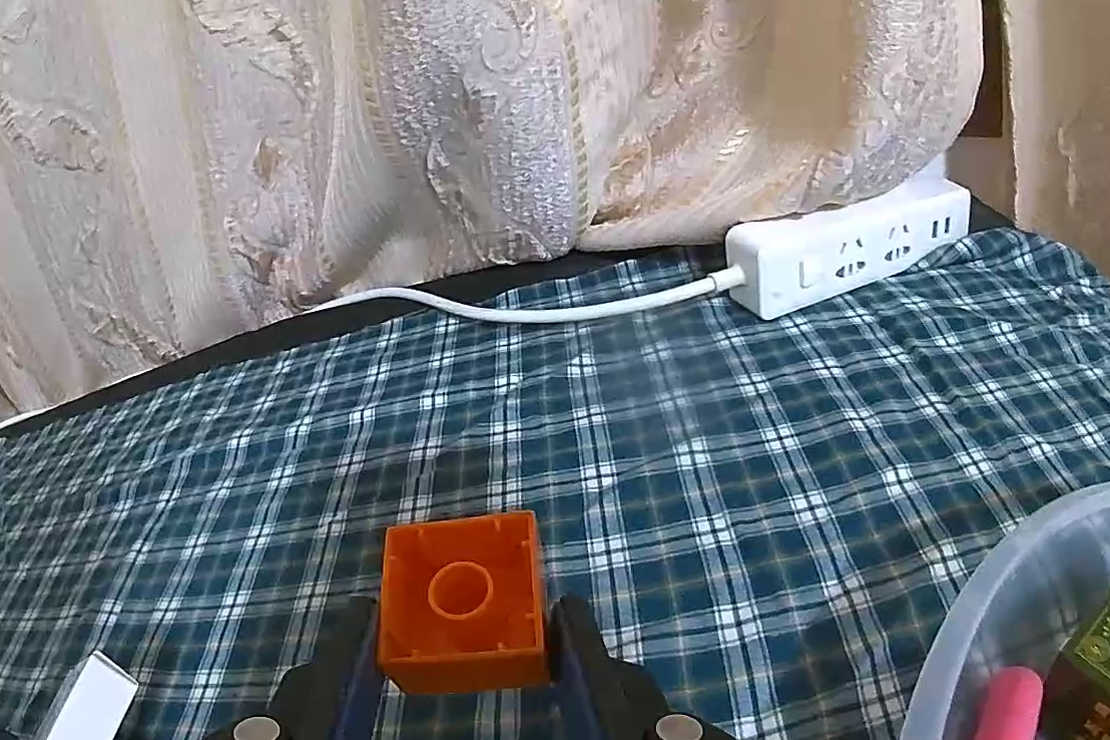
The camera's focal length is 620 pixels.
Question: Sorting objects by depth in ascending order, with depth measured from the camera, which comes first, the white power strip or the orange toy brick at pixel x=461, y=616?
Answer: the orange toy brick

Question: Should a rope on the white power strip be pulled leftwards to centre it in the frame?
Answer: yes

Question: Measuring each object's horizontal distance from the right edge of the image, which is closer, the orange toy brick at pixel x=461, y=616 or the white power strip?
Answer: the white power strip

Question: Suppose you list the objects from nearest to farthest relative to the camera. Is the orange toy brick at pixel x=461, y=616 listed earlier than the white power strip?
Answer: yes

